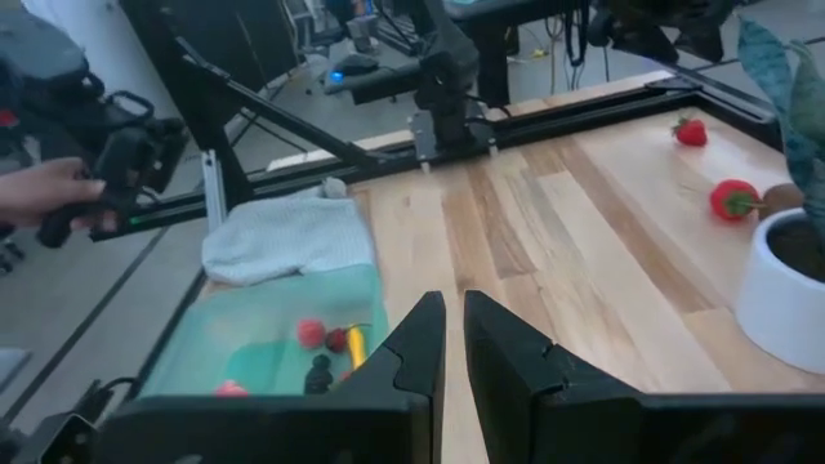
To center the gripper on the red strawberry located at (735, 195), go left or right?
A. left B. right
B. right

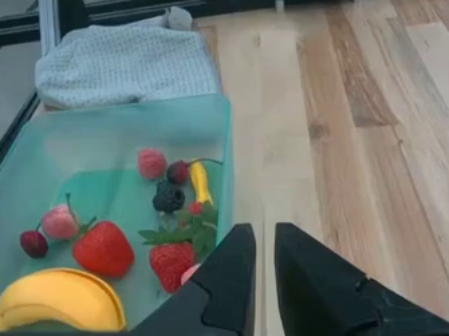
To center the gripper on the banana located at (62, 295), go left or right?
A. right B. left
B. left

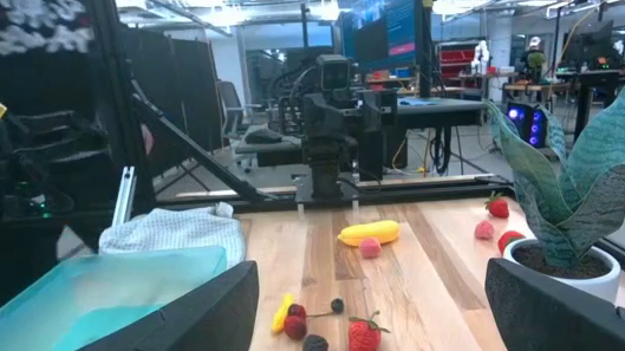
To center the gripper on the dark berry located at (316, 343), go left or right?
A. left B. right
A. left

